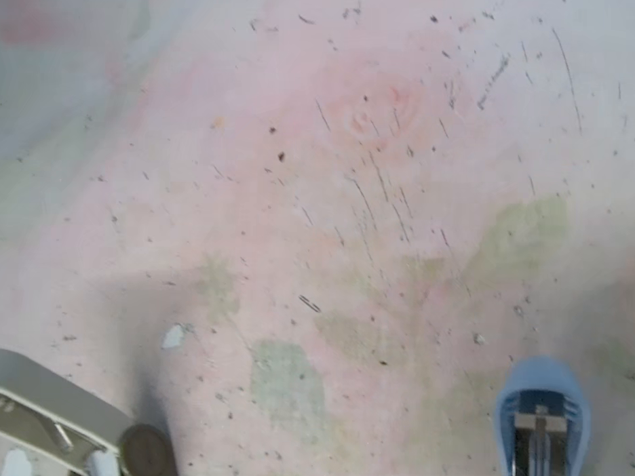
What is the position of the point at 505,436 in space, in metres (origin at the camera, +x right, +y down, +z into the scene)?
(0.068, 0.068, 0.151)

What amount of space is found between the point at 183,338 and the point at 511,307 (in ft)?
0.509

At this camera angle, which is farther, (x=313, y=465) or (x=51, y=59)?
(x=51, y=59)

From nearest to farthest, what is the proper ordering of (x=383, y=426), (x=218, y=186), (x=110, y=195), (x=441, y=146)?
(x=383, y=426)
(x=441, y=146)
(x=218, y=186)
(x=110, y=195)

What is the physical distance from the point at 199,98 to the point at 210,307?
0.110m

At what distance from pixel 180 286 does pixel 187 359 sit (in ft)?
0.114

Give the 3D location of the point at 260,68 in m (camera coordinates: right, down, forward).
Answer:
(-0.025, -0.081, 0.271)

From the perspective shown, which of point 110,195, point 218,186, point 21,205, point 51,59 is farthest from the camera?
point 51,59

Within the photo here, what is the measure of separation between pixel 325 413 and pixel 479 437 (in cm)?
6.6

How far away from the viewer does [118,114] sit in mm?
304

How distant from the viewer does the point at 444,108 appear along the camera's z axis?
215mm

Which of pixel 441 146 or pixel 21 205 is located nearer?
pixel 441 146

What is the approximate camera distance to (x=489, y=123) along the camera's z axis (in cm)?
20.2

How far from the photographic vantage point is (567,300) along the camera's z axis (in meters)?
0.163

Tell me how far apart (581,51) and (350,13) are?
0.390 feet

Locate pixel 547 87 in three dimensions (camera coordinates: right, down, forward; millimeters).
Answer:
(103, -63, 195)

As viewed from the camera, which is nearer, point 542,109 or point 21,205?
point 542,109

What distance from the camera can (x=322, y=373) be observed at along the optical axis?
0.661 ft

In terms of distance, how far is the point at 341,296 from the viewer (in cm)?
20.8

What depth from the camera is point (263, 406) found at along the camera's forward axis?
0.209 meters

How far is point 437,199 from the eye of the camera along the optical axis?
202mm

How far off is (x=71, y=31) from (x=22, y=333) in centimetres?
17.2

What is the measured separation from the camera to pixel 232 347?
0.226 m
